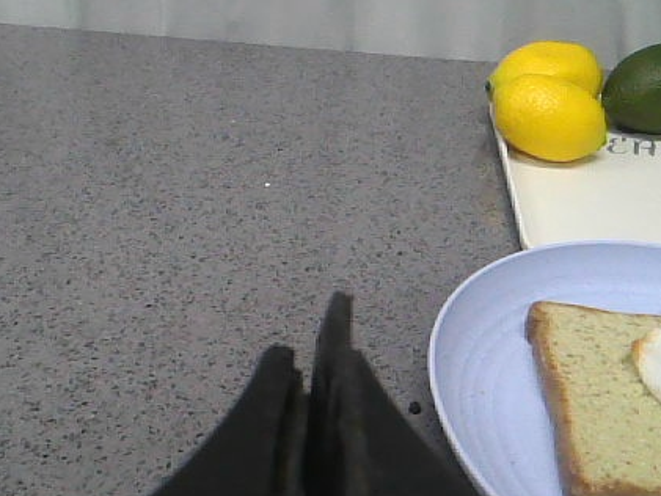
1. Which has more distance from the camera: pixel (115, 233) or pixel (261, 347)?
pixel (115, 233)
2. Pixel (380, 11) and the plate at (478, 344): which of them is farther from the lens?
pixel (380, 11)
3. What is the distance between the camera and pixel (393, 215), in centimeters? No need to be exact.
48
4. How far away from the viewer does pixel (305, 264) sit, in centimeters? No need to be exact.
43
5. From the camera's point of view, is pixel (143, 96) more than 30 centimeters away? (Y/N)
Y.
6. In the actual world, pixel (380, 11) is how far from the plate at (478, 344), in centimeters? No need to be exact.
44
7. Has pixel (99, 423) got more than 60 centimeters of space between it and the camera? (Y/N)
N.
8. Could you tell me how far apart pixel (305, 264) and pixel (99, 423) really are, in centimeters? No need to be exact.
15
